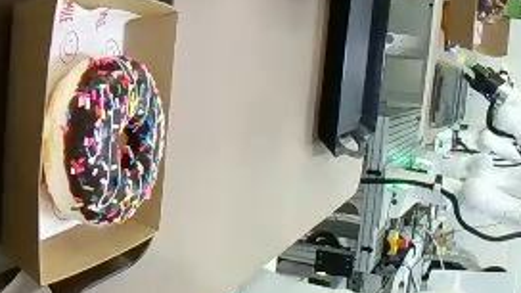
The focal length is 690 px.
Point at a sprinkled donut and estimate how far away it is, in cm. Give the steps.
Position in the image: (104, 121)
Edge pixels: (103, 58), (103, 223)
Size in pixels = 223 - 58 = 165 px
Actual size ≈ 8.7 cm
Distance from the camera = focal length × actual size / size in pixels = 690 × 8.7 / 165 = 36.4 cm
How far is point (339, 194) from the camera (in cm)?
107.2
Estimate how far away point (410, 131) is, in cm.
280.0
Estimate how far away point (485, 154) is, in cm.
299.9
